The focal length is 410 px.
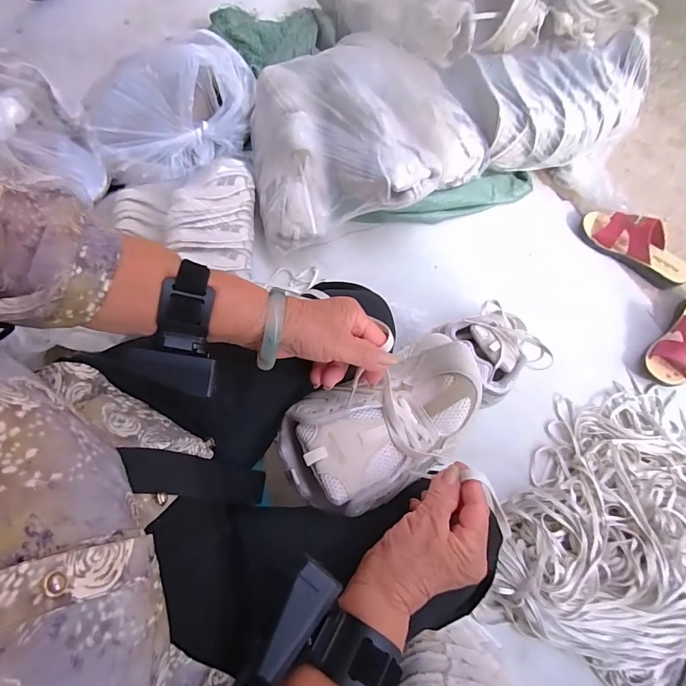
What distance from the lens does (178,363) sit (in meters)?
0.295

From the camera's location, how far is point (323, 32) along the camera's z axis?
3.530 feet

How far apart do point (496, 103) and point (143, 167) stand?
2.359 ft

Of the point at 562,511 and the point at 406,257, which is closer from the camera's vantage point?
the point at 562,511

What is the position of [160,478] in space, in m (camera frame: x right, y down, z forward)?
(-0.129, 0.095, 0.272)

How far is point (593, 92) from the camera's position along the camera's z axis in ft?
2.916

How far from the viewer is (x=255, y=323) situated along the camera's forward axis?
0.300 metres

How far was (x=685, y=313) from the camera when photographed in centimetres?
88.6

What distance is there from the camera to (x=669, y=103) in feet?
3.709

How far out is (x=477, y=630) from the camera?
666 mm

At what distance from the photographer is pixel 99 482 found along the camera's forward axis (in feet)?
0.644

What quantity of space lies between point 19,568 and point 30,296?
0.498ft

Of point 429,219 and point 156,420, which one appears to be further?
point 429,219

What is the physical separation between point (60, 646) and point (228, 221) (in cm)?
73.0

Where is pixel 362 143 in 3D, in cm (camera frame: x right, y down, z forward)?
(3.2, -37.1, 78.5)

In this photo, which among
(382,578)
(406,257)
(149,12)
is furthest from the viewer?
(149,12)

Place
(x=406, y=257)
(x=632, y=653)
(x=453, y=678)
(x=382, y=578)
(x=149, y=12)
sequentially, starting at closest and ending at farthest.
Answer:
(x=382, y=578), (x=453, y=678), (x=632, y=653), (x=406, y=257), (x=149, y=12)

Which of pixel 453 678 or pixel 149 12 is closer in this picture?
pixel 453 678

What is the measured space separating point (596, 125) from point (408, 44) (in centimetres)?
41.9

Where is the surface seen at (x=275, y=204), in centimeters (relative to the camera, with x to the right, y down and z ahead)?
(-14.0, -27.6, 82.0)

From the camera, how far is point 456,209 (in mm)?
948

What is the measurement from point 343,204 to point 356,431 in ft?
1.884

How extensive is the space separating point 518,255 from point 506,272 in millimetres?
56
